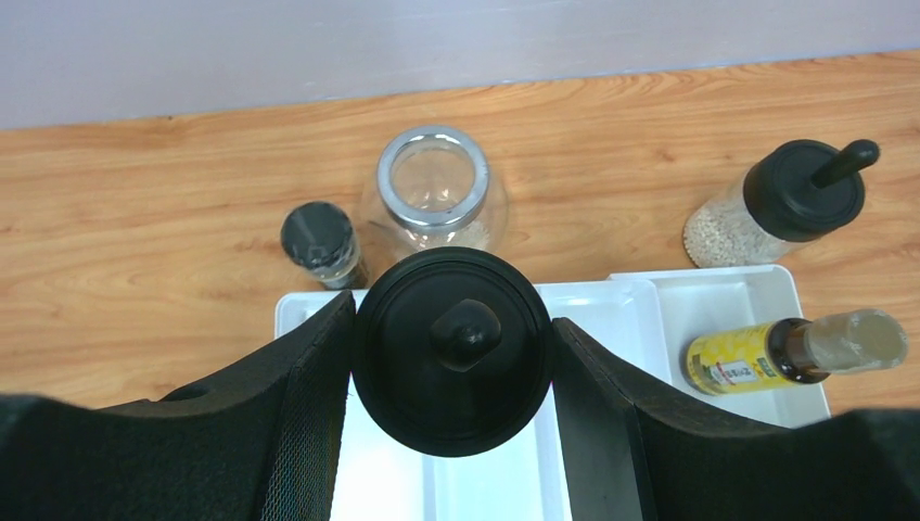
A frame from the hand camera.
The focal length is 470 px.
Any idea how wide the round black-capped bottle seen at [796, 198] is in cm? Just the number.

6

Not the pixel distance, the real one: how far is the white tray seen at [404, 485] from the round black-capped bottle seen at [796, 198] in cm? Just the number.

31

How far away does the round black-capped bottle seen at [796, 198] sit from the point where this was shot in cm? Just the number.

28

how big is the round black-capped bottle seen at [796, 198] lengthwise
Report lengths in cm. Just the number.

14

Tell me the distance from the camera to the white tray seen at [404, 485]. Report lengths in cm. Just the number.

32

